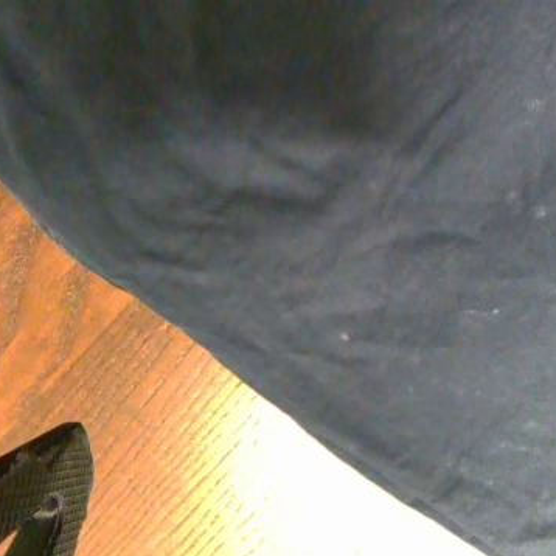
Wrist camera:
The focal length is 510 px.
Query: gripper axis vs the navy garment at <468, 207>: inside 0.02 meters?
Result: Nope
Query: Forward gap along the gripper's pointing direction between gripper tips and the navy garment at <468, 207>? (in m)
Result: ~0.103 meters
